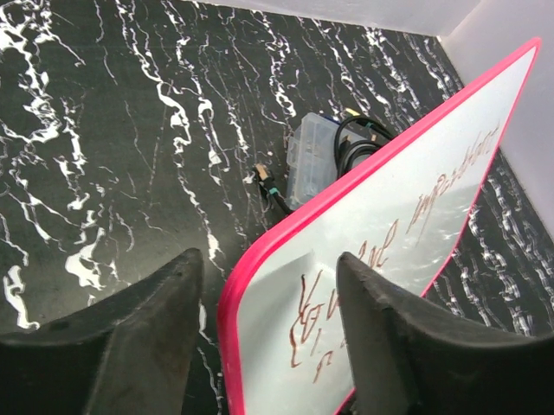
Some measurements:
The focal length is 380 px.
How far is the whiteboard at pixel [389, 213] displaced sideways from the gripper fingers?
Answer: right by 2.7 in
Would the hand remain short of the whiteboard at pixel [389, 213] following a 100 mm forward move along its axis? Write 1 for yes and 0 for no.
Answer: 0
